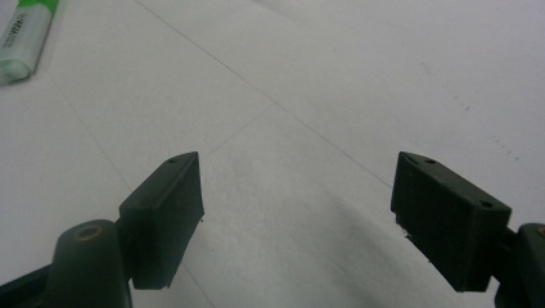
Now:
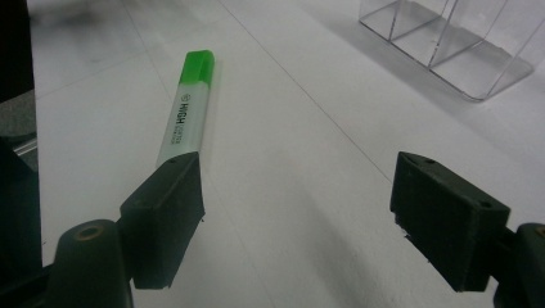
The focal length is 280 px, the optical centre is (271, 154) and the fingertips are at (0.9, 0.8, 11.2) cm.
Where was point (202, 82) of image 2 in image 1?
[40, 5]
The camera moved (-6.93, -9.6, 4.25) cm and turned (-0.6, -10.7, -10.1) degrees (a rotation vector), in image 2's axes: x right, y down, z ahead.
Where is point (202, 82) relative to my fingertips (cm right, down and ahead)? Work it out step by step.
In image 1: (40, 5)
Lens distortion: small
With the camera's turn undone = (40, 5) rotated by (0.6, 10.7, 10.1) degrees = (141, -12)
Shift in y = -12 − 82 = -94 px
Pixels from centre = -12 − 154 = -166 px
Depth = (focal length × move down − pixels from centre × move ahead) ÷ shift = (280 × (-9.6) − (-166) × 4.25) ÷ (-94) = (-2688 − (-705.5)) ÷ (-94) = -1982.5 ÷ (-94) = 21.1 cm
Right of the camera = (x − centre x) × depth ÷ focal length = (202 − 271) × 21.1 ÷ 280 = -5.2 cm
Down from the camera = (y − centre y) × depth ÷ focal length = (82 − 154) × 21.1 ÷ 280 = -5.4 cm
Offset = (right, down, depth) − fingertips = (-5.2, -5.4, 21.1) − (0.9, 0.8, 11.2) = (-6.1, -6.2, 9.9) cm
Between the fingers? no
